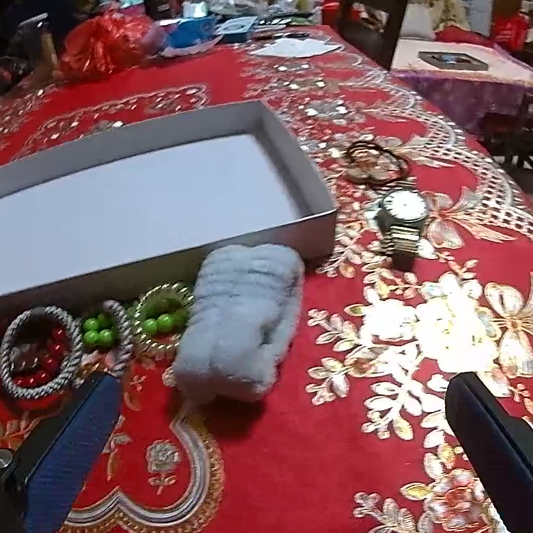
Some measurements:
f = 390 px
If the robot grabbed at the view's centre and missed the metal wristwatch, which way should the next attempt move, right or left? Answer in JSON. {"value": "right"}
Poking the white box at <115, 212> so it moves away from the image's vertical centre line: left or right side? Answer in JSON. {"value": "right"}
